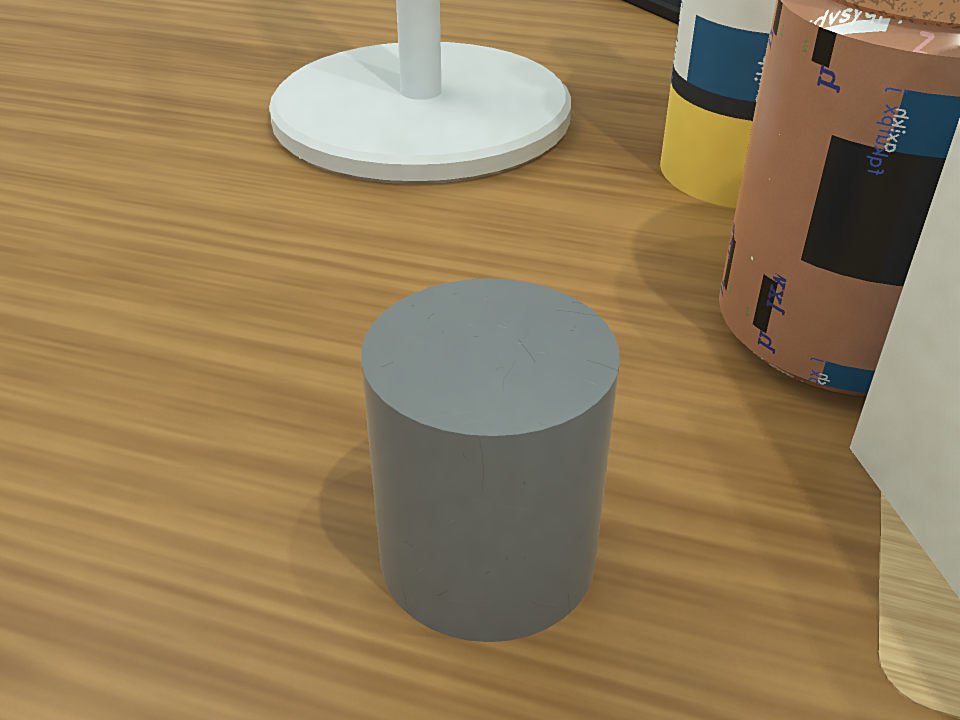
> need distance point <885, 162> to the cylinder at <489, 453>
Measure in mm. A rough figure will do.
143
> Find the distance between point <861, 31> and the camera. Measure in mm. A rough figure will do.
242
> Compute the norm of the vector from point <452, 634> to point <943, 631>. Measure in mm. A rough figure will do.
122
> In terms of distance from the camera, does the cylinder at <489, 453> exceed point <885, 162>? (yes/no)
no
